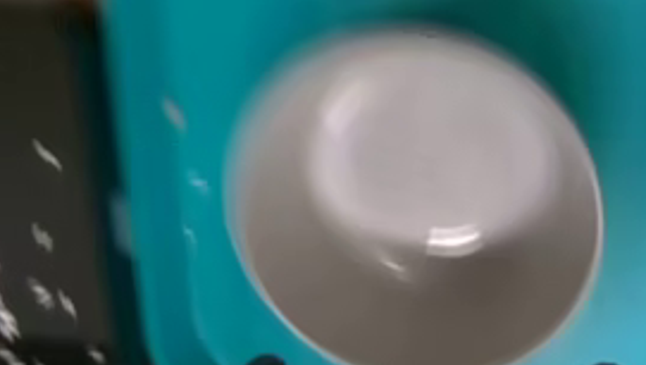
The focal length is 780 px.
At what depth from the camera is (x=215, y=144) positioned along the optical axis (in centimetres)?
31.0

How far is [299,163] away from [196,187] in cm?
6.2

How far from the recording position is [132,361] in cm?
32.8

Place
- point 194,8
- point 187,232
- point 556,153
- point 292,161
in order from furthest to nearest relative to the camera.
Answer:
1. point 187,232
2. point 194,8
3. point 292,161
4. point 556,153

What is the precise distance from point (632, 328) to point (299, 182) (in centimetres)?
13.7

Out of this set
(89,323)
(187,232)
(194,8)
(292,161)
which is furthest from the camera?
(89,323)

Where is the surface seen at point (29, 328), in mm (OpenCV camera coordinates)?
(-128, 64, 374)

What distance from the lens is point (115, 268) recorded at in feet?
1.036

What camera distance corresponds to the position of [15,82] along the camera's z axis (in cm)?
32.8

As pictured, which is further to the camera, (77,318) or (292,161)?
(77,318)

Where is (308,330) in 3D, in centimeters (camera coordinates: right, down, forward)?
(-0.4, 5.0, 27.1)

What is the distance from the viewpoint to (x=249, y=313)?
33.4 cm

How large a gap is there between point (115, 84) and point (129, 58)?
12 mm

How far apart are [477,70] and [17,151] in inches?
7.82

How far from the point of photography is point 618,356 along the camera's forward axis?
29.0cm

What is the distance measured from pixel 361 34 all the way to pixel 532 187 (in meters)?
0.081

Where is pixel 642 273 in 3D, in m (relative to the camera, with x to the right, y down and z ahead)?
(0.118, 0.034, 0.275)

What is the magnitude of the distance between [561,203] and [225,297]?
5.93 inches

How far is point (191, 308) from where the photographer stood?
33.8 centimetres

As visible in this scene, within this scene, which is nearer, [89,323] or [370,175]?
[370,175]

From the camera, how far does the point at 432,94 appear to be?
261 millimetres

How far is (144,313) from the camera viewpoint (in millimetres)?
325
